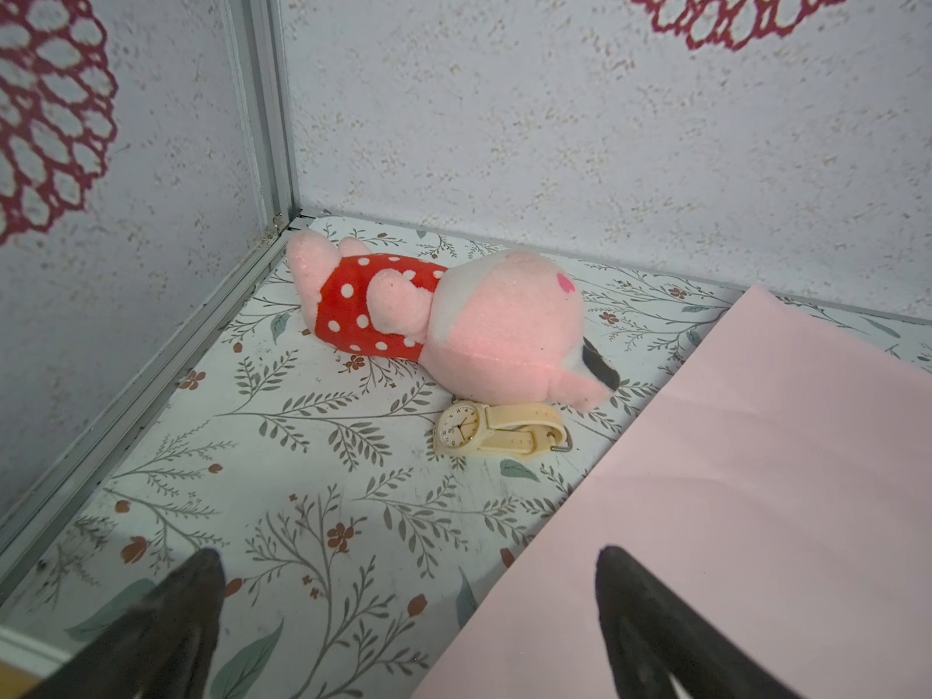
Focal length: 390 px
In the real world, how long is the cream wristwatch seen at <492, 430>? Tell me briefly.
0.077 metres.
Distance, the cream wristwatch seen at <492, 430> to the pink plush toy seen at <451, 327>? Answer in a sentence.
It's about 0.061 metres.
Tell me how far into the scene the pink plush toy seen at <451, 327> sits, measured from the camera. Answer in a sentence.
That's 0.202 metres.
